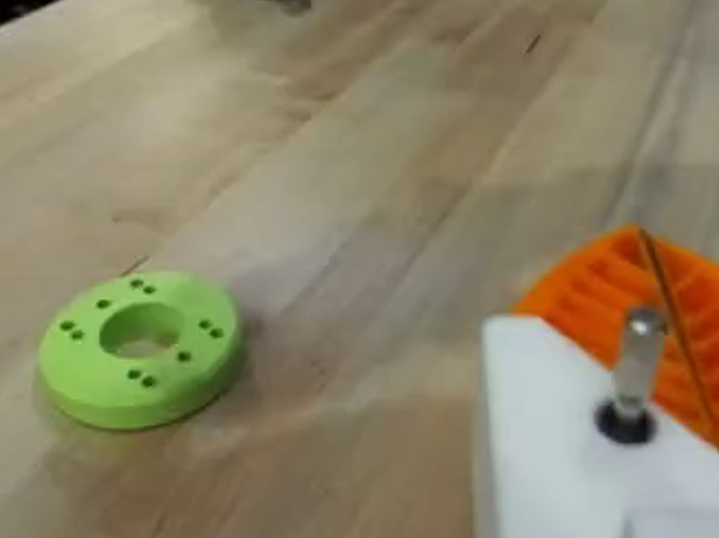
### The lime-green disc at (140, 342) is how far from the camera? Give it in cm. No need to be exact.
39 cm

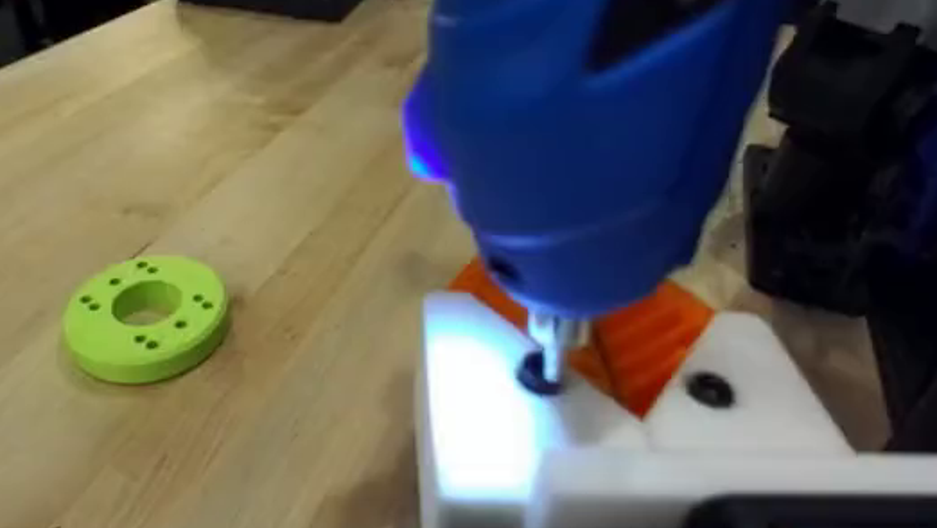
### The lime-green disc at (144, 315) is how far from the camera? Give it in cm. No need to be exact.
39 cm

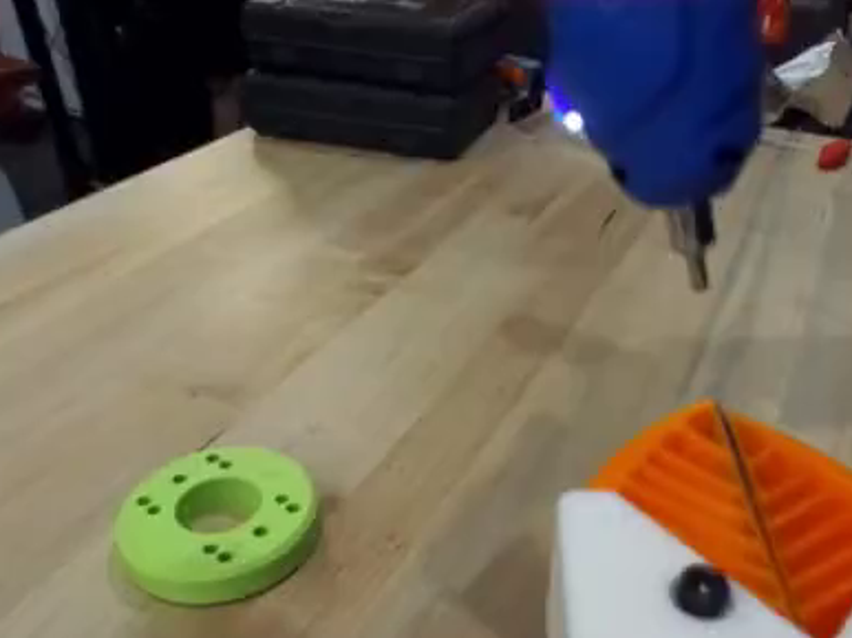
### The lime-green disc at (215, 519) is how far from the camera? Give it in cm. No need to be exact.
39 cm

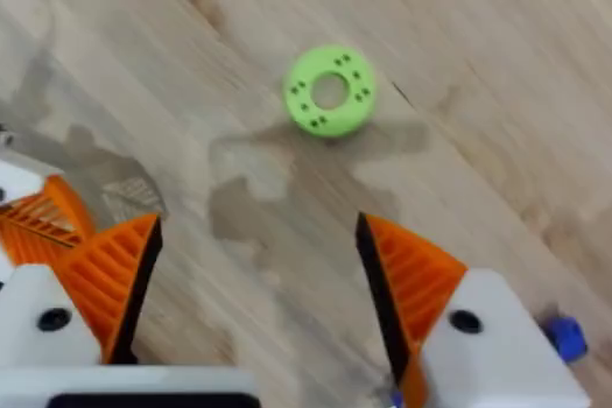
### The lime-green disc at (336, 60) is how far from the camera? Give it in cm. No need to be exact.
41 cm

